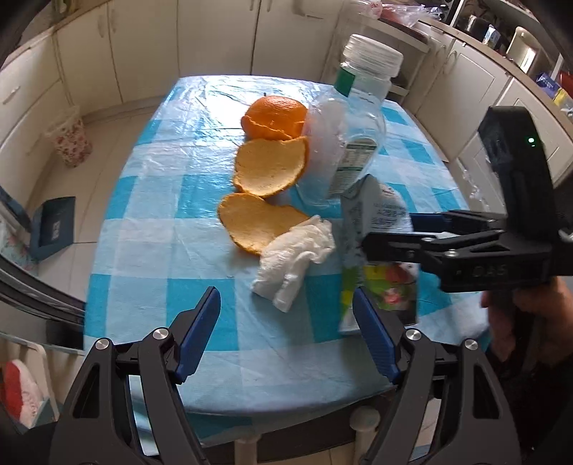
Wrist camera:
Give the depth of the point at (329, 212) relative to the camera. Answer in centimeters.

Its depth is about 21.8 centimeters.

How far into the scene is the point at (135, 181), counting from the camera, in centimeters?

Roughly 19.5 centimeters from the viewpoint.

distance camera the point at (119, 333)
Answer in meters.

Approximately 0.123 meters.

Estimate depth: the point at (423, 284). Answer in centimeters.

Its depth is about 19.4 centimeters.

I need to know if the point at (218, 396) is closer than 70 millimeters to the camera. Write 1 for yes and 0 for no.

0

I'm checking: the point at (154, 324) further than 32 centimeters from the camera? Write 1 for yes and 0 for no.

0

